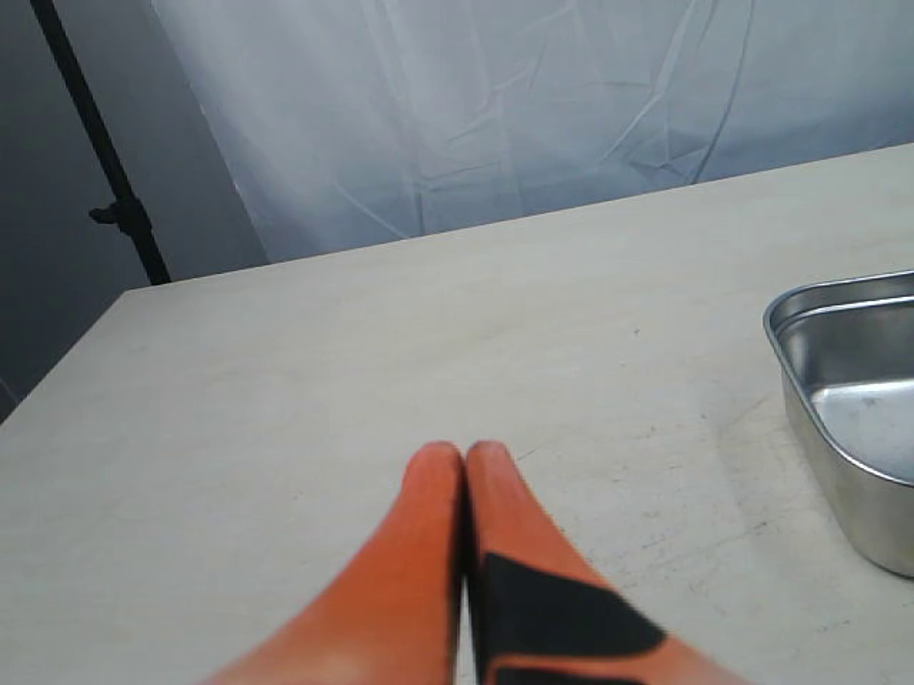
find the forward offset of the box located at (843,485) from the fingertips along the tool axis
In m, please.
0.150

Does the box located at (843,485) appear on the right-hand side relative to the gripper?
Yes.

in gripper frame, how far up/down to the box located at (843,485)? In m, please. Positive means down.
0.100

